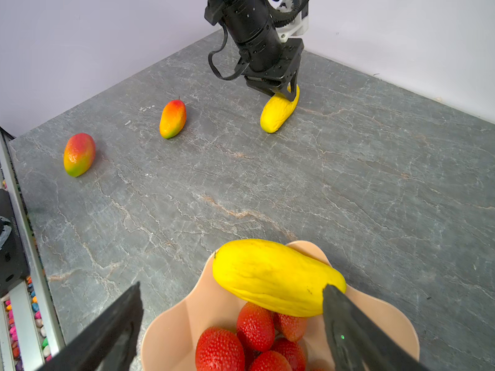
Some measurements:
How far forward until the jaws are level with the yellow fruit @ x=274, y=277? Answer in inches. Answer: Something like 2.7 in.
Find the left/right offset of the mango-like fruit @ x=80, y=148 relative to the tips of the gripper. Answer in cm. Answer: About 27.5 cm left.
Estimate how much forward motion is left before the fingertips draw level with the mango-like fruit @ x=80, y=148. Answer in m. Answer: Roughly 0.310 m.
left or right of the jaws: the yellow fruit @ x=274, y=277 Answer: For the yellow fruit @ x=274, y=277, it's right.
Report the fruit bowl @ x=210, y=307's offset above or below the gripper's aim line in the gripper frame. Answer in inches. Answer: It's 5.3 in down.
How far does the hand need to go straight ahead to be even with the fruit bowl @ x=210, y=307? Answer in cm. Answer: 8.3 cm along the approach axis.
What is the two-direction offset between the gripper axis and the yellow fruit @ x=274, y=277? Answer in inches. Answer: Shift 1.6 in right and 2.9 in down.
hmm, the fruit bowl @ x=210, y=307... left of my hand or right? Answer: Left!
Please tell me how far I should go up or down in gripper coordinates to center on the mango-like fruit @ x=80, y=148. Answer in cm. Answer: The gripper should go 4.0 cm down.
